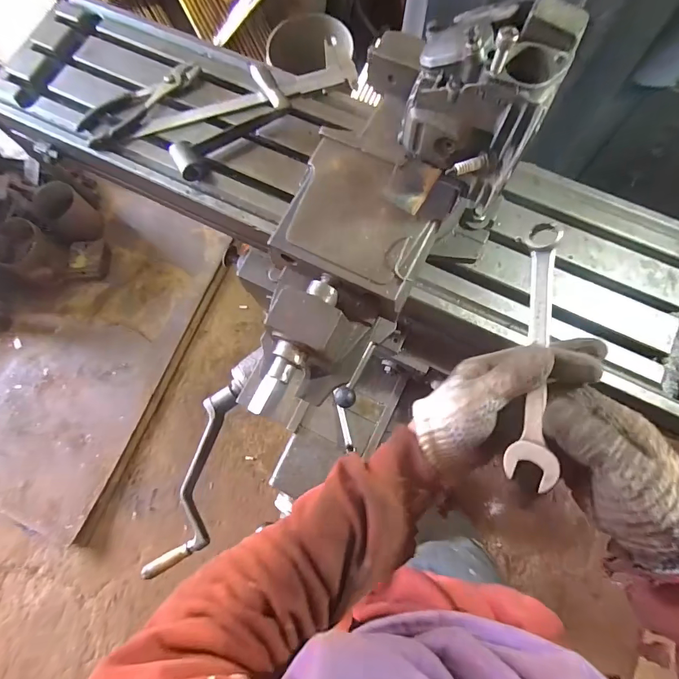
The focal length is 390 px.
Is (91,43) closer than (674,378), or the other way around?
(674,378)

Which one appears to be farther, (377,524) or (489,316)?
(489,316)

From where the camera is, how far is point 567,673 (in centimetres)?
20.3

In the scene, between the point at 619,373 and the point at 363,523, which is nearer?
the point at 363,523

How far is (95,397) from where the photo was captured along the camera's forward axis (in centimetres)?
130.9

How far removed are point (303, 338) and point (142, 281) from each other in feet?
4.15

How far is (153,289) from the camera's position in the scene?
55.21 inches

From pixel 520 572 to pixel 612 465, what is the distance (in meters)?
1.15

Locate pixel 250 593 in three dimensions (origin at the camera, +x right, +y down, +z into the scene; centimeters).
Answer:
(-6.7, 19.0, 29.2)

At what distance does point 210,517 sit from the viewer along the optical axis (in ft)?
4.16

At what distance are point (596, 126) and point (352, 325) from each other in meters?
0.60

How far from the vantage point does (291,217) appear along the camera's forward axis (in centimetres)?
37.7

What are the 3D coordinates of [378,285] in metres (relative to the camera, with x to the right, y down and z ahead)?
(0.036, -0.049, 0.355)

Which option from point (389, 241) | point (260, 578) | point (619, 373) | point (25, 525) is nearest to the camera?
point (260, 578)

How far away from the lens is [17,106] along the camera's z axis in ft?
1.88

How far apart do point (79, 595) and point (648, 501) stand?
4.832 feet

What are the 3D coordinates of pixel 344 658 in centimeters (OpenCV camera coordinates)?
(0.3, 16.9, 20.6)

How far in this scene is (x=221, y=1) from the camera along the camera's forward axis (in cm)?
129.3

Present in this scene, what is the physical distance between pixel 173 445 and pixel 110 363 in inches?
14.29

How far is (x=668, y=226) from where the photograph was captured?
49.7 cm

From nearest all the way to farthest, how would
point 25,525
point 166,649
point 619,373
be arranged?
1. point 166,649
2. point 619,373
3. point 25,525

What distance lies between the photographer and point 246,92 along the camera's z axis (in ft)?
1.92

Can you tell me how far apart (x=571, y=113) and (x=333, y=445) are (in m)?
0.67
